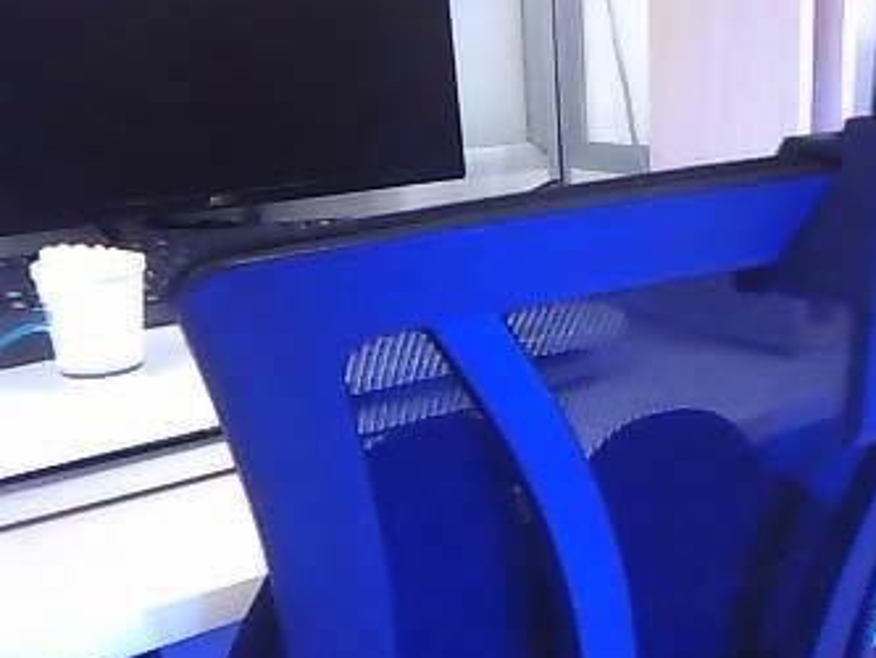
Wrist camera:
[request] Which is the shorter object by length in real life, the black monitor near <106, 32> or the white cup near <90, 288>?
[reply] the white cup
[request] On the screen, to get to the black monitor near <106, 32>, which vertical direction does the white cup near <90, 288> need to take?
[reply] up
